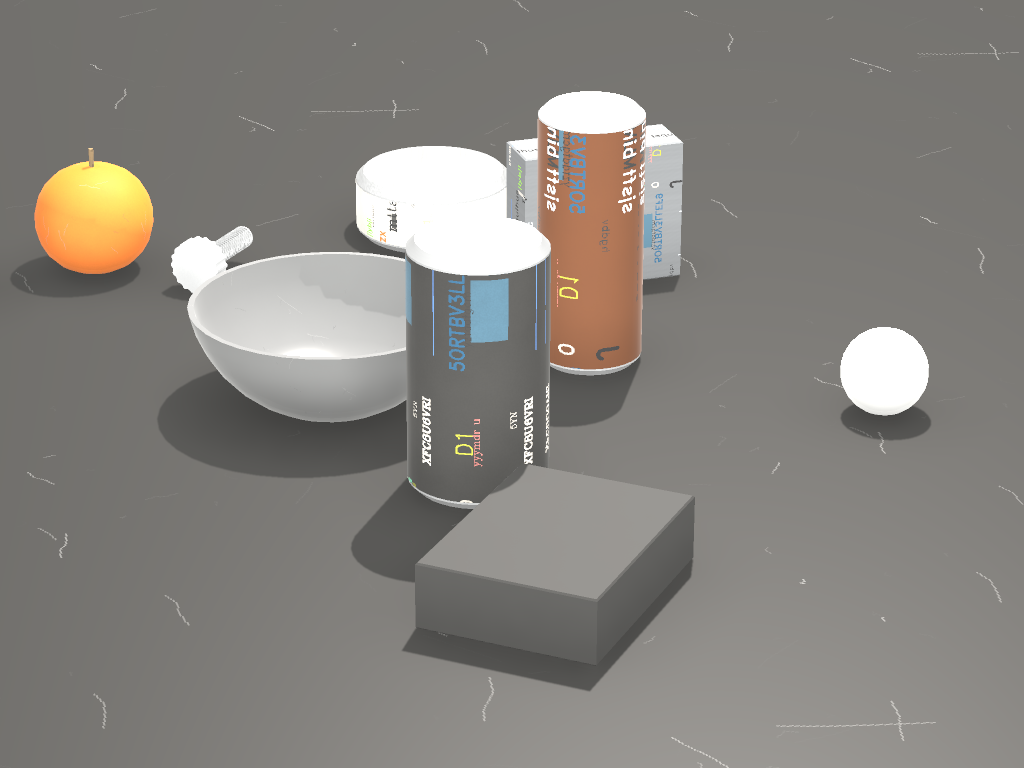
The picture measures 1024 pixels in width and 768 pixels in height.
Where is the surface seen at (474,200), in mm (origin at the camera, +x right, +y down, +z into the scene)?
(-20, -99, 1885)

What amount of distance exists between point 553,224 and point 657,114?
40.5cm

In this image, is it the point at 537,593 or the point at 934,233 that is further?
the point at 934,233

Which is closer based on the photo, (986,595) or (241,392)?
(986,595)

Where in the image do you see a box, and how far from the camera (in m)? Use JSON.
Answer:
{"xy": [555, 563], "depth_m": 1.482}

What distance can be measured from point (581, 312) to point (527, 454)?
149mm

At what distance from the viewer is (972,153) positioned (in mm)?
2046

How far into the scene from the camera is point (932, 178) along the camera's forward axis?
6.583 ft

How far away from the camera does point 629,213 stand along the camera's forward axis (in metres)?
1.714

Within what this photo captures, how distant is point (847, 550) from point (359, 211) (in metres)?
0.450

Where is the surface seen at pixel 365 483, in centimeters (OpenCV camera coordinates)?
(-6.8, 4.6, 162.8)

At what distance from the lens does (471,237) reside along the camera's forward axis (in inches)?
62.25

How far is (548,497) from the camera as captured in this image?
5.058 ft

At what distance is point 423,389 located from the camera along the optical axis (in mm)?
1586

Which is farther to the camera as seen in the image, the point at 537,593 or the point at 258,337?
the point at 258,337

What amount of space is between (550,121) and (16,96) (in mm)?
542

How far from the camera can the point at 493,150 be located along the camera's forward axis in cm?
204.7

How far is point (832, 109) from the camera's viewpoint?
2.117m
